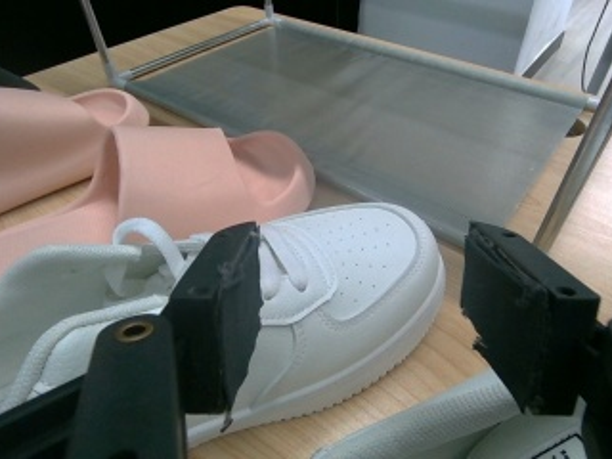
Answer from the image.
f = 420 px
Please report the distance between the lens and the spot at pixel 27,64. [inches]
42 inches

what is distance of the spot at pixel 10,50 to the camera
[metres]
1.04 metres

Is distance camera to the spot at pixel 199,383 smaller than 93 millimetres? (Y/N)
Y

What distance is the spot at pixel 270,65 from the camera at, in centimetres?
51 centimetres

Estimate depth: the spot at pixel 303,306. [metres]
0.17 metres

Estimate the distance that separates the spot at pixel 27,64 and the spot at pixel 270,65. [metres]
0.89 metres

